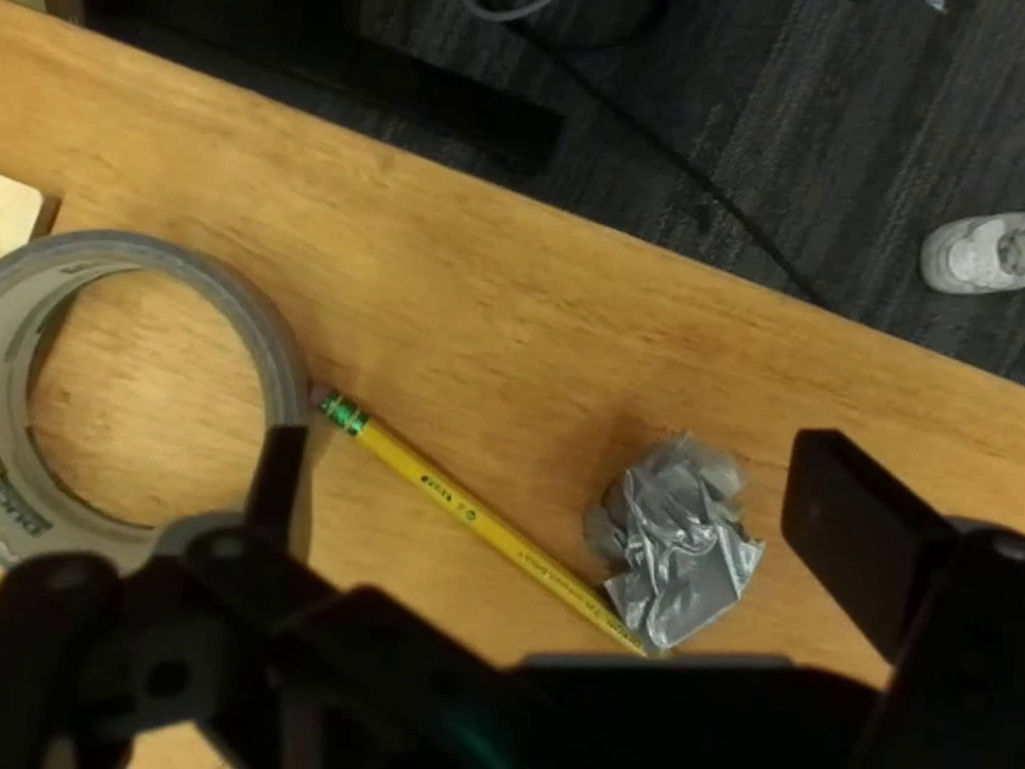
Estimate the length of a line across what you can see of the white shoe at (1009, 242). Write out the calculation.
Physical span ≈ 9.5 cm
Edges: (1007, 213), (1013, 288)
Apparent span = √((1013 − 1007)² + (288 − 213)²) = 75 px
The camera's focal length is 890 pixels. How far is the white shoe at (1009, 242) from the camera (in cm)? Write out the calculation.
Depth = focal length × physical span / apparent span = 890 × 9.5 / 75 = 112.7 cm
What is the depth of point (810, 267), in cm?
116.2
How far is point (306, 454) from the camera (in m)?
0.146
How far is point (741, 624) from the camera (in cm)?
26.8
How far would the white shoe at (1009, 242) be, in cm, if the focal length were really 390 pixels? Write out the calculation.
Depth = focal length × physical span / apparent span = 390 × 9.5 / 75 = 49.4 cm
